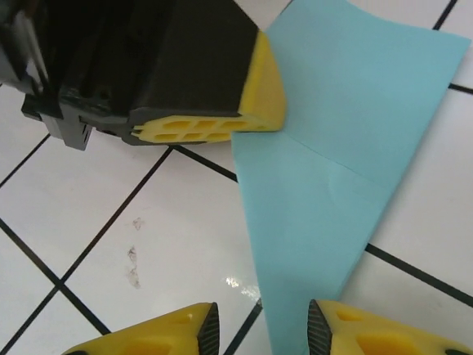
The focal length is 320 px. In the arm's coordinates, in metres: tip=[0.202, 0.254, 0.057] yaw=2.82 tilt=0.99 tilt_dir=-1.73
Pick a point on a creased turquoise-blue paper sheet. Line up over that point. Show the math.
Creased turquoise-blue paper sheet: pixel (367, 78)
Where the gripper would land: (291, 337)
Error right in the image ≈ 0.051 m
Error up in the image ≈ 0.131 m
Image right, in the arm's axes = (cos(yaw), sin(yaw)) = (cos(2.82), sin(2.82)) = (-0.949, 0.316)
Image up, in the arm's axes = (-sin(yaw), cos(yaw)) = (-0.316, -0.949)
Move = error right * image right + error up * image up = 0.051 * (-0.949, 0.316) + 0.131 * (-0.316, -0.949) = (-0.090, -0.108) m
New position = tip + move = (0.202, 0.254) + (-0.090, -0.108) = (0.112, 0.146) m
Length of the move = sqrt((-0.090)^2 + (-0.108)^2) = 0.141 m
Lined up already (within 0.02 m)? 0.141 >= 0.02, so no
